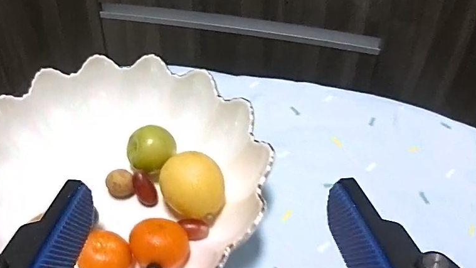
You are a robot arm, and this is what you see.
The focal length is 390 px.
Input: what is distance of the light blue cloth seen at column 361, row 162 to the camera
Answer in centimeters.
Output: Estimated at 38.7 centimeters.
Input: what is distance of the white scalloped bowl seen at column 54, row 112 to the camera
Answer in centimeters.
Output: Estimated at 39.6 centimeters.
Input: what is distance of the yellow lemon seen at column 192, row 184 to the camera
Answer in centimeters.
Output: Estimated at 31.0 centimeters.
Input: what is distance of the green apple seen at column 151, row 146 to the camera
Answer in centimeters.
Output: Estimated at 34.8 centimeters.
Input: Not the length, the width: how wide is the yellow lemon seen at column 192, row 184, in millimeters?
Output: Close to 55 millimeters.
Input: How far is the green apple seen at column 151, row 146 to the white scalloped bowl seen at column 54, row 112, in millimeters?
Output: Around 128 millimeters.
